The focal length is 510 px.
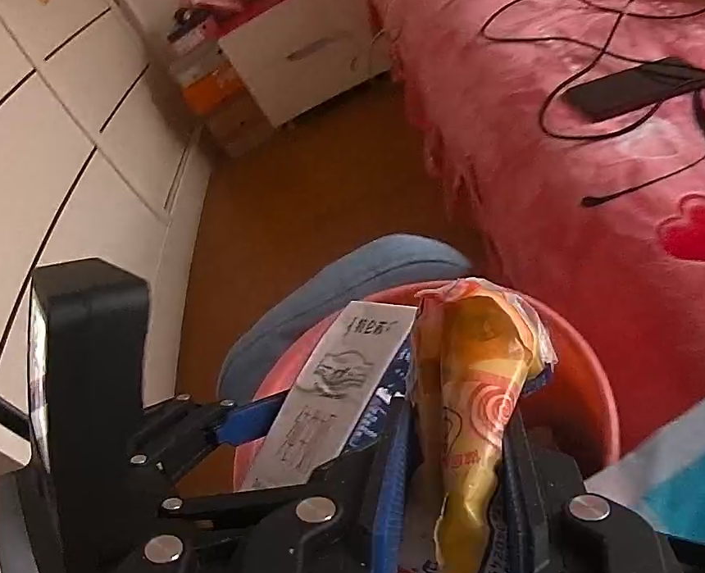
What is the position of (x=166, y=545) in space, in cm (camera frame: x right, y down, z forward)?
(-3.2, 4.0, 7.0)

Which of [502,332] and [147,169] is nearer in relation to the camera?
[502,332]

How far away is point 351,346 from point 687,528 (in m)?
0.158

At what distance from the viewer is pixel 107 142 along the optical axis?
4.554 ft

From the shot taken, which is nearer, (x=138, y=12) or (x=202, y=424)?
(x=202, y=424)

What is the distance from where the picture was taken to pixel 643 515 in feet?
0.401

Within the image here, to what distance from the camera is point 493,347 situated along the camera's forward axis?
106 mm

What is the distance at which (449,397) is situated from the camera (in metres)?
0.104

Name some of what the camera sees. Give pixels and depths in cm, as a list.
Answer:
- basin (579, 390): 23.8 cm
- bedside cabinet (291, 55): 158.8 cm
- milk carton (334, 399): 21.4 cm

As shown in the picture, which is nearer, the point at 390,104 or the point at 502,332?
the point at 502,332

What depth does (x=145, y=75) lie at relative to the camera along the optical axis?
174.7 cm

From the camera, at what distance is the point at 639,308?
0.264 metres

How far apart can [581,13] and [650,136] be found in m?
0.302

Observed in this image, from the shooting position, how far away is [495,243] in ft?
1.560

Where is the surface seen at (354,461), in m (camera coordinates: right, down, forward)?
(0.000, 0.033, 0.094)

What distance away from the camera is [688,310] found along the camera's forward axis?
233mm

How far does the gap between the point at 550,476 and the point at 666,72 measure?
0.467 m

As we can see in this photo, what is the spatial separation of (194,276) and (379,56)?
3.118ft
